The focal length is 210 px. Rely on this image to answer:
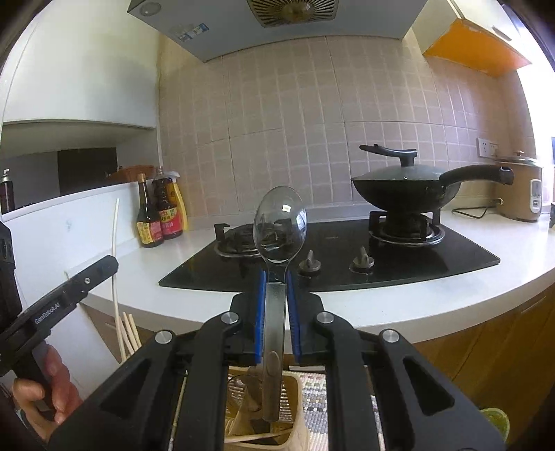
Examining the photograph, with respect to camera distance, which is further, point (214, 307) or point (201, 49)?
point (201, 49)

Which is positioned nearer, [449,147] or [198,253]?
[198,253]

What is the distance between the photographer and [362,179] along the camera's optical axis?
0.457 meters

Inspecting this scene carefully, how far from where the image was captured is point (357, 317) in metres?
0.249

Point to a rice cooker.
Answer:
(520, 191)

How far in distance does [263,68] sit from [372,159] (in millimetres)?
563

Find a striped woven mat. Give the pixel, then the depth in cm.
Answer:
(315,406), 21.0 cm

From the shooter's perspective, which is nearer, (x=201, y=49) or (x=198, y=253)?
(x=198, y=253)

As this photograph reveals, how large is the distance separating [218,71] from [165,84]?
0.300 m

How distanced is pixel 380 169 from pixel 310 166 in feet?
1.039

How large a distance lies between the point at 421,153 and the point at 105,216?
1.194 meters

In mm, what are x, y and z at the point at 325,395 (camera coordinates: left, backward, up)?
(-70, -225, -239)

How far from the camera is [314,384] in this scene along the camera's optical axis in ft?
0.809

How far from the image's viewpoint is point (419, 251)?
38.5 centimetres

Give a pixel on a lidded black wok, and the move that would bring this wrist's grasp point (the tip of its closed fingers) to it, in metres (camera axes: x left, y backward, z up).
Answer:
[402,187], offset (-0.256, -0.247, 0.114)

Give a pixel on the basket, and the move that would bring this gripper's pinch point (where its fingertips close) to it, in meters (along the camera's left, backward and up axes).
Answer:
[291,392], offset (-0.011, -0.003, -0.096)

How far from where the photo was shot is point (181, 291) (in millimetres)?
369

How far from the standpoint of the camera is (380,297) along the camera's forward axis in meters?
0.280

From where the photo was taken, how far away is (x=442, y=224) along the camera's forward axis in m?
0.505

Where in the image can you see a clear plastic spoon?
(279, 228)

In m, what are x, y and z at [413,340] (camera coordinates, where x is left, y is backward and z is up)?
(-0.194, -0.222, -0.162)

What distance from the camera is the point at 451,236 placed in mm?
416
